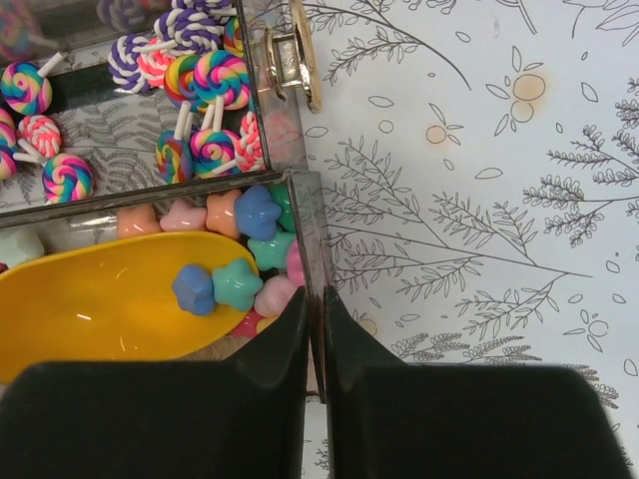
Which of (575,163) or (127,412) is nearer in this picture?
(127,412)

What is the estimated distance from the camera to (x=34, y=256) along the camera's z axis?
0.619ft

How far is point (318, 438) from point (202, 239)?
0.126 m

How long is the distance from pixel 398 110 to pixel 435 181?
0.118 ft

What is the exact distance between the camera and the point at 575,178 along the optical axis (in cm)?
16.9

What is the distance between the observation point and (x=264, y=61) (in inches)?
4.92

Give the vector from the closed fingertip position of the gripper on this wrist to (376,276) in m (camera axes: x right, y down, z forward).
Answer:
(0.029, -0.003, 0.041)

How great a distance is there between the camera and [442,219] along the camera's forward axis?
181 millimetres

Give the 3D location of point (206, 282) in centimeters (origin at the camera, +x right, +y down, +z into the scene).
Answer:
(-4.8, 1.6, 16.5)

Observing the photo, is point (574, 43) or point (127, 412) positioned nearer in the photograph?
point (127, 412)

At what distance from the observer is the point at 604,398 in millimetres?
184

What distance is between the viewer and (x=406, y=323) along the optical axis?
0.192m

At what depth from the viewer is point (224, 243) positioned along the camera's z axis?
16.3 centimetres

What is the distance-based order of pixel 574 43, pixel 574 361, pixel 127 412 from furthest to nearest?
pixel 574 361, pixel 574 43, pixel 127 412

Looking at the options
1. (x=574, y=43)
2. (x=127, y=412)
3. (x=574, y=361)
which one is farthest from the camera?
(x=574, y=361)

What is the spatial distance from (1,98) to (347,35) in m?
0.172

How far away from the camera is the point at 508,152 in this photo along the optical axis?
172 mm

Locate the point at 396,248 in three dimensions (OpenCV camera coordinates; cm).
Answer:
(3.6, 0.2, 18.6)

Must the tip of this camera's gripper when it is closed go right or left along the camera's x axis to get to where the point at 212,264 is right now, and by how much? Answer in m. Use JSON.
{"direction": "left", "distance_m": 0.045}

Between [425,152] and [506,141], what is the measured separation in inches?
1.37

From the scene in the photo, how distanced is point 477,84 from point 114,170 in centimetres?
17.9

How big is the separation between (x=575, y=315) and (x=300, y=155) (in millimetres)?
145

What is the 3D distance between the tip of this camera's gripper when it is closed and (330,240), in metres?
0.046

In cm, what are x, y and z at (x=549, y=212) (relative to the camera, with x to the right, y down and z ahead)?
(10.2, -1.4, 17.3)

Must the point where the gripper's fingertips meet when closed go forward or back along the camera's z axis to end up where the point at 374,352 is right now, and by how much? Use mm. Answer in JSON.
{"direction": "back", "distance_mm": 65}

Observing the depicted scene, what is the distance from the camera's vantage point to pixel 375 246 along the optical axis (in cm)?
18.7
